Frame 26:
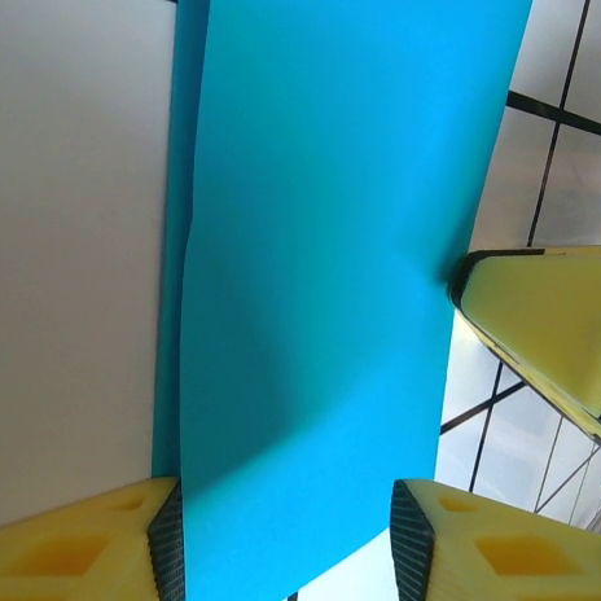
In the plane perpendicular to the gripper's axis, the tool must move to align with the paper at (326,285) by 0.7 centimetres right and 3.2 centimetres up.
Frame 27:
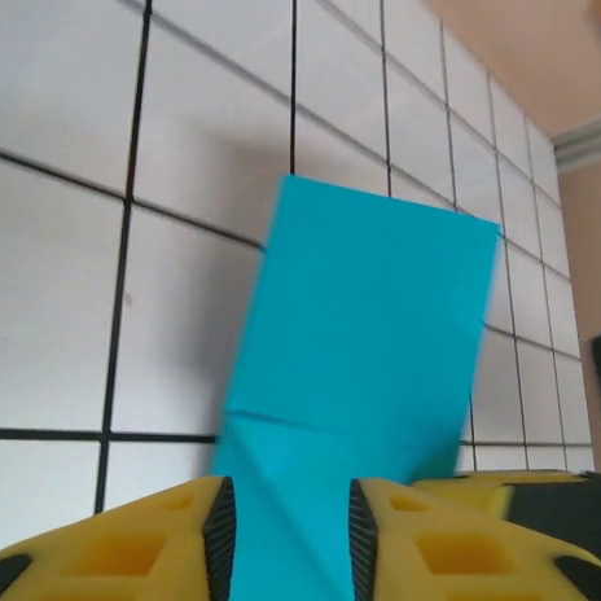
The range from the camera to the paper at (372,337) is 20.4 centimetres.
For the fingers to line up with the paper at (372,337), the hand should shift 3.3 centimetres right.
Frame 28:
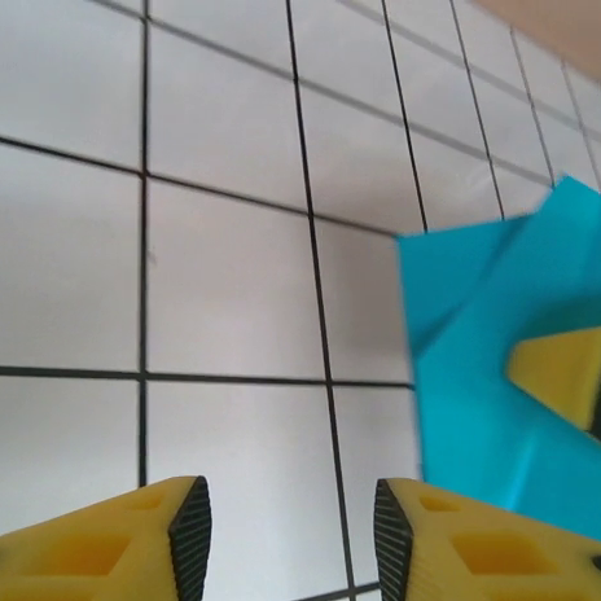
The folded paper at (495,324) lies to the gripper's right.
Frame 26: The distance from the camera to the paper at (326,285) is 10.3 centimetres.
